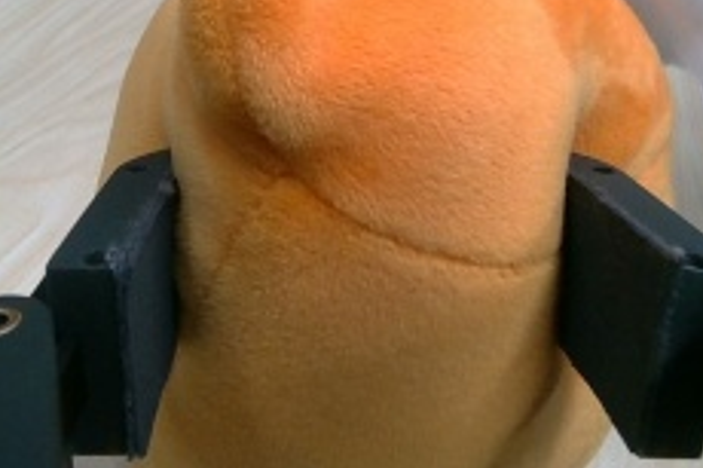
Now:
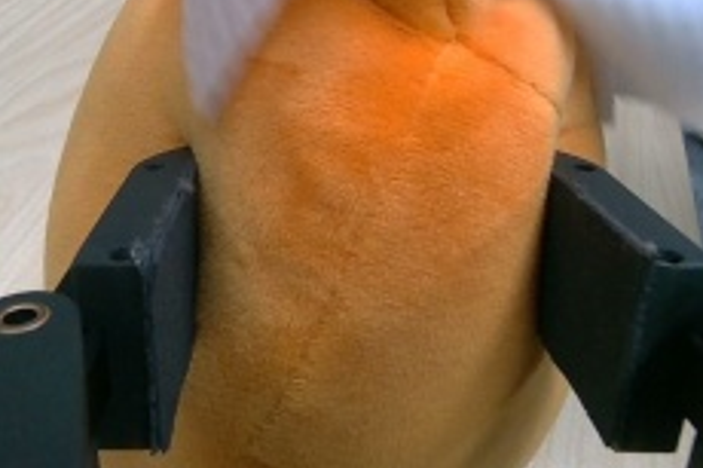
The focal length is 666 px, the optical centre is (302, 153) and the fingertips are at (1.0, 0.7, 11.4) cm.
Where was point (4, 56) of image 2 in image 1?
[83, 33]
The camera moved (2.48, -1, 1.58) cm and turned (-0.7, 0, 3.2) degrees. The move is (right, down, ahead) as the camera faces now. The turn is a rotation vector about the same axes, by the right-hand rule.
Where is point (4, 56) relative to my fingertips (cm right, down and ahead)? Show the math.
Match in image 1: (83, 33)
Lens distortion: small
With the camera's turn undone = (83, 33) rotated by (0.7, 0, -3.2) degrees = (76, 37)
Parallax in x = 76 - 4 = 72 px
Pixels from centre = 76 - 302 = -226 px
Depth = (focal length * move right - pixels from centre * move ahead) / parallax = (666 * 2.48 - (-226) * 1.58) / 72 = (1651.68 - (-357.08)) / 72 = 2008.76 / 72 = 27.9 cm
Right of the camera = (x - centre x) * depth / focal length = (4 - 302) * 27.9 / 666 = -12.5 cm
Down from the camera = (y - centre y) * depth / focal length = (56 - 153) * 27.9 / 666 = -4.1 cm
From the fingertips = (right, down, depth) - fingertips = (-12.5, -4.1, 27.9) - (1.0, 0.7, 11.4) = (-13.5, -4.8, 16.5) cm
Between the fingers? no
